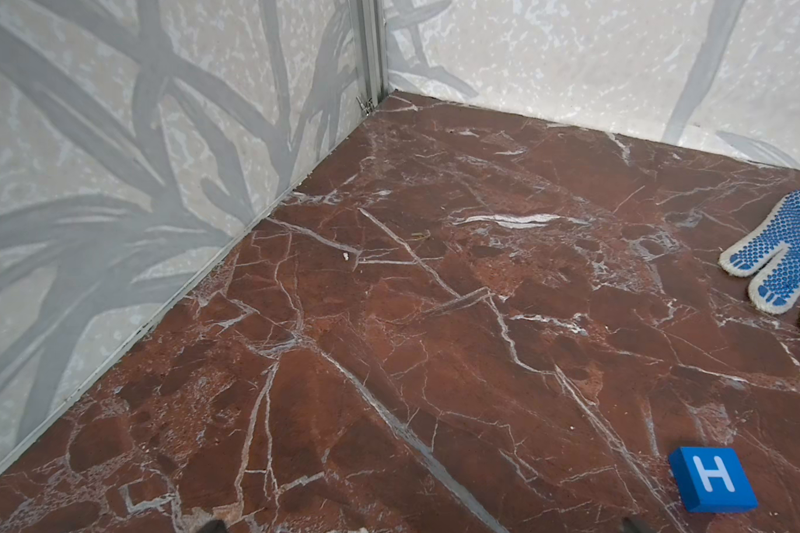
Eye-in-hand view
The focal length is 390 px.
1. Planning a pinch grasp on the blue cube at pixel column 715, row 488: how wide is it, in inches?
~1.4 in
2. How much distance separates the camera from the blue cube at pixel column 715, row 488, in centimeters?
~20.9 cm
